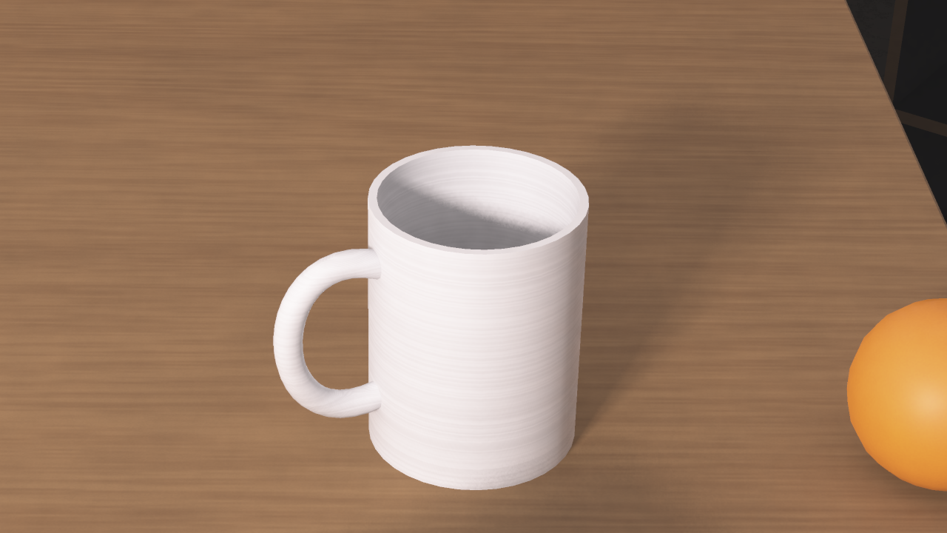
Of the spot at pixel x=577, y=361 and the spot at pixel x=115, y=39, the camera is farther from the spot at pixel x=115, y=39.
Relative to the camera, the spot at pixel x=712, y=123 is deeper than the spot at pixel x=368, y=212 by 27 centimeters.
In camera coordinates, the mug at pixel x=459, y=317 has a depth of 66 centimeters.
The z-distance from the camera to the spot at pixel x=172, y=44 is 100 centimeters.
In this image, the depth of the spot at pixel x=363, y=294 is roughly 80 centimeters.
The segment joining the mug at pixel x=459, y=317 and the spot at pixel x=371, y=347 has a length of 5 centimeters.
